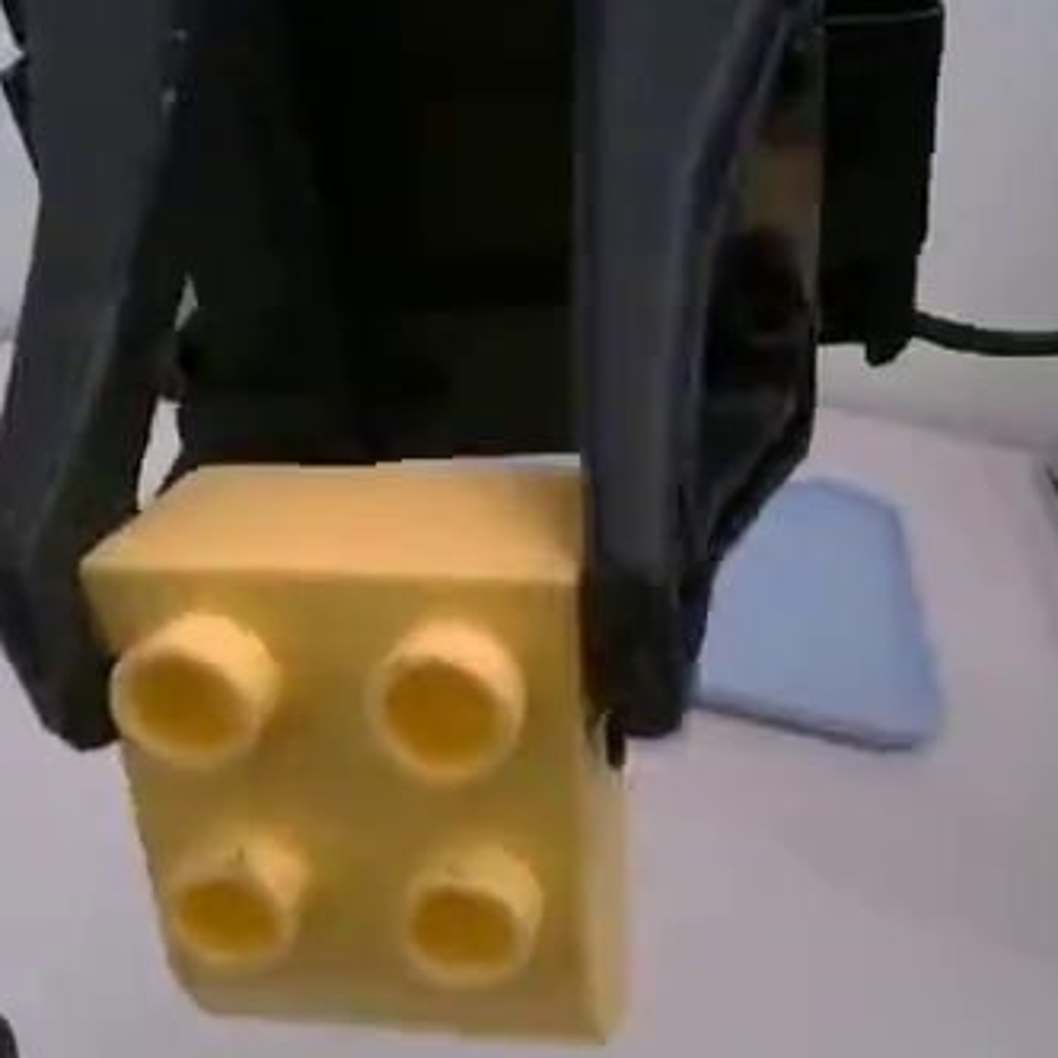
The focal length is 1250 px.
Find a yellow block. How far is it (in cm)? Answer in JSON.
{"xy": [374, 788], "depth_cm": 7.9}
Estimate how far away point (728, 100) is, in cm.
9.1
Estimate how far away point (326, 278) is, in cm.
13.1
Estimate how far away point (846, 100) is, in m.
0.14
